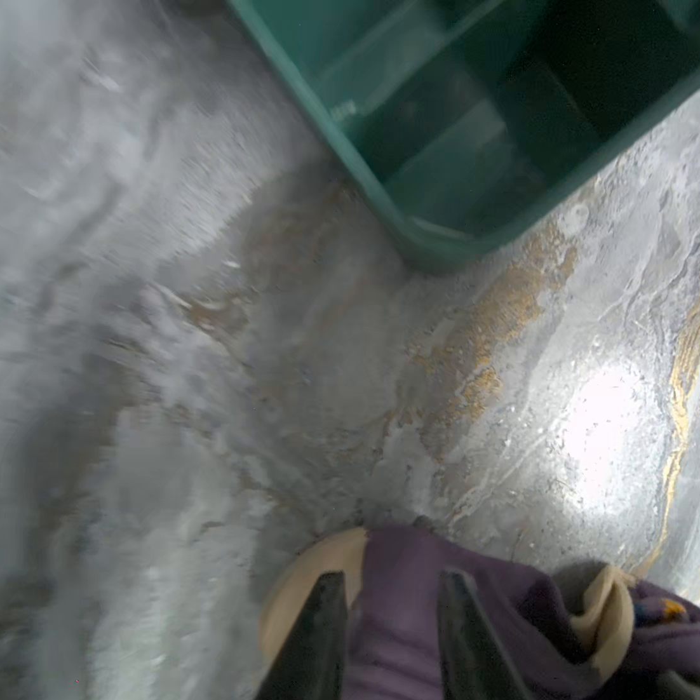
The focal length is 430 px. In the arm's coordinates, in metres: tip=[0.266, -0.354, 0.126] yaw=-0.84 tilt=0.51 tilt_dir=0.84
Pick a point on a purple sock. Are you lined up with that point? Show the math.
Purple sock: at (408, 634)
Spot straight below the gripper: (406, 480)
Error right in the picture ≈ 0.001 m
Error up in the picture ≈ -0.064 m
Picture right, in the arm's axes = (cos(yaw), sin(yaw)) = (cos(-0.84), sin(-0.84)) = (0.667, -0.745)
Picture up, in the arm's axes = (-sin(yaw), cos(yaw)) = (0.745, 0.667)
Move = error right × picture right + error up × picture up = 0.001 × (0.667, -0.745) + (-0.064) × (0.745, 0.667) = (-0.047, -0.043) m
Goal = tip + move = (0.266, -0.354) + (-0.047, -0.043) = (0.219, -0.397) m
Length of the move = √((-0.047)² + (-0.043)²) = 0.064 m
Lined up (within 0.02 m)? 0.064 ≥ 0.02, so no
